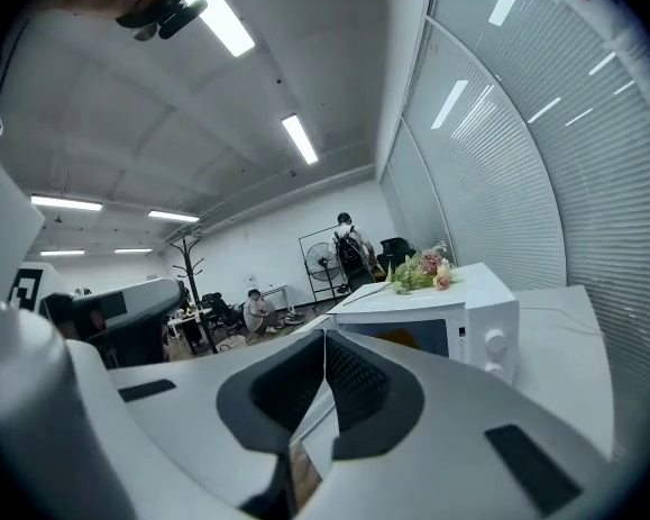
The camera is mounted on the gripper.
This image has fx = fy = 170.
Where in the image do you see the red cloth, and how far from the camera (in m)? This photo doesn't show any red cloth.
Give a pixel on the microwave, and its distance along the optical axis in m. (x=459, y=304), 0.31 meters
